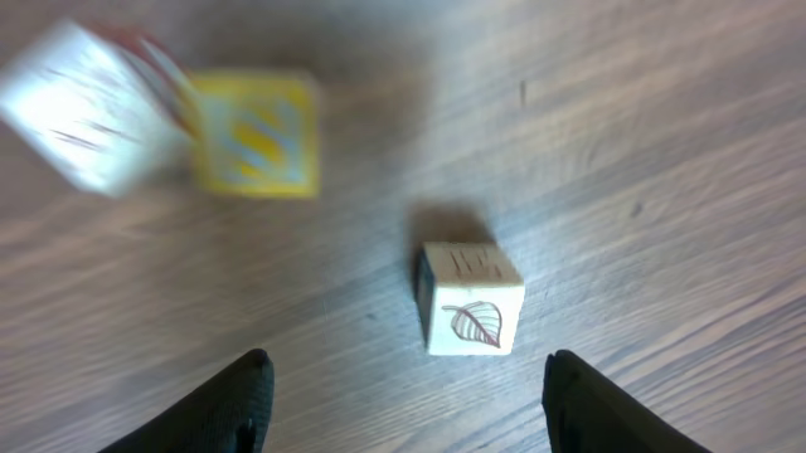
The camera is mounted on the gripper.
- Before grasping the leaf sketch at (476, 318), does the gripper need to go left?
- No
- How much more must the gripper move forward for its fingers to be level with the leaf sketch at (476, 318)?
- Approx. 0.038 meters
